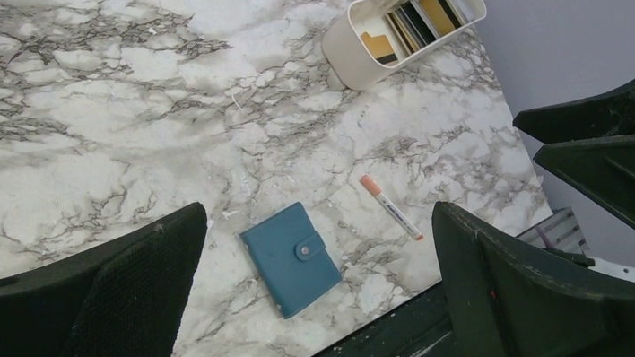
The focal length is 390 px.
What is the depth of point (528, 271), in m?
0.080
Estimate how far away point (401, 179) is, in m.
0.571
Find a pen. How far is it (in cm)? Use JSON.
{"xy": [367, 183], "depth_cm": 52.7}
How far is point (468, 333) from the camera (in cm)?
11.3
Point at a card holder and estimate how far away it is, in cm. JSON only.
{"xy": [296, 268], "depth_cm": 42.4}
